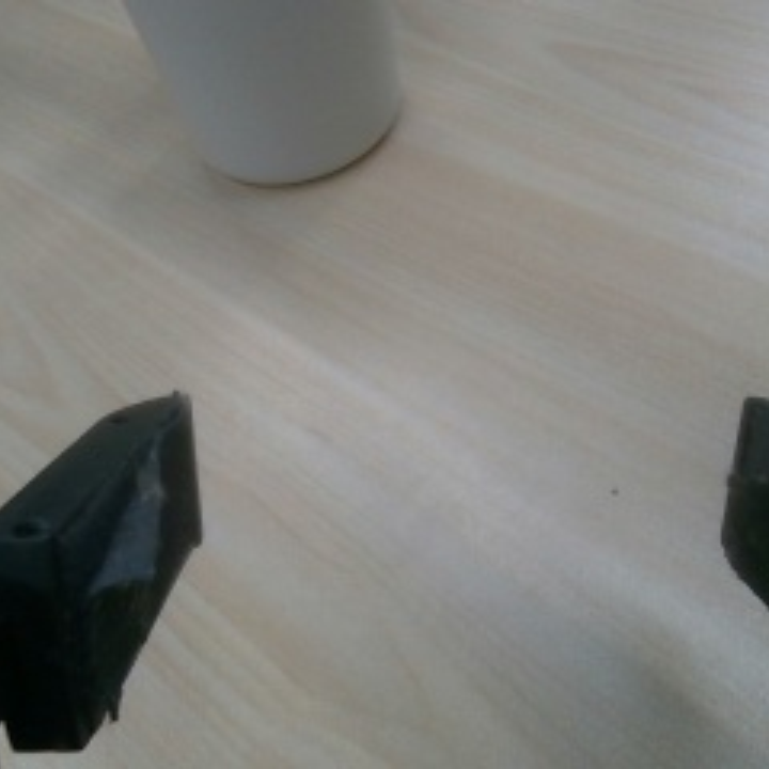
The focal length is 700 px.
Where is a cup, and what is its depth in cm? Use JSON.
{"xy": [277, 68], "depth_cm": 18.4}
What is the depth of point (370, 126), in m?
0.213
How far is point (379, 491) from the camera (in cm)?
15.7
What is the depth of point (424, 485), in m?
0.156
